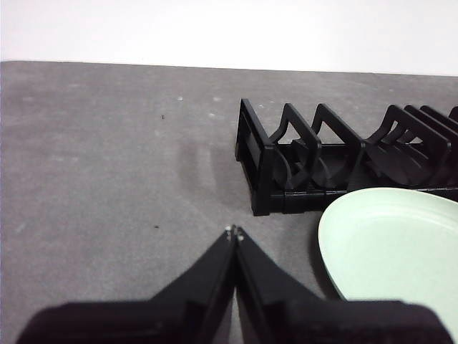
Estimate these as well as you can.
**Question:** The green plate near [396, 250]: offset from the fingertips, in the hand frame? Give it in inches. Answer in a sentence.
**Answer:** In the tool frame, the green plate near [396, 250] is offset from the fingertips by 5.9 in to the right, 4.0 in down and 5.6 in forward.

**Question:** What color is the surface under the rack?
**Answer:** Grey

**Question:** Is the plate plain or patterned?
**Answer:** Plain

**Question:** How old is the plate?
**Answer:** Can't tell from the photo

